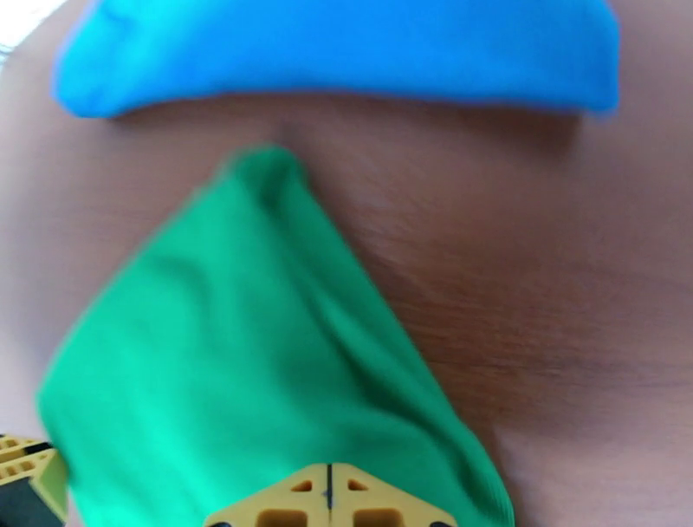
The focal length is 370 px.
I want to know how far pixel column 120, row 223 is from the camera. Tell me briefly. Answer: 14.4 cm from the camera.
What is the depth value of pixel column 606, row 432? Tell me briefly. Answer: About 9.1 cm.
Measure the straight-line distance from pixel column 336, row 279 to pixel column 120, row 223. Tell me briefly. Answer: Approximately 10.8 cm.
